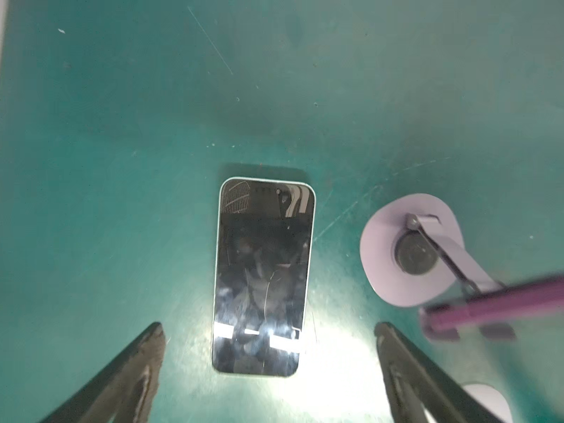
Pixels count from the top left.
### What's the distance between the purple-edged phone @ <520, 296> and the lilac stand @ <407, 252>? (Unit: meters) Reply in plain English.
Roughly 0.101 m in a straight line.

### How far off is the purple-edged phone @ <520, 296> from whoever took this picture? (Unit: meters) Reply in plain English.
Somewhere near 0.092 m.

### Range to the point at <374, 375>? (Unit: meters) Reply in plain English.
0.210 m.

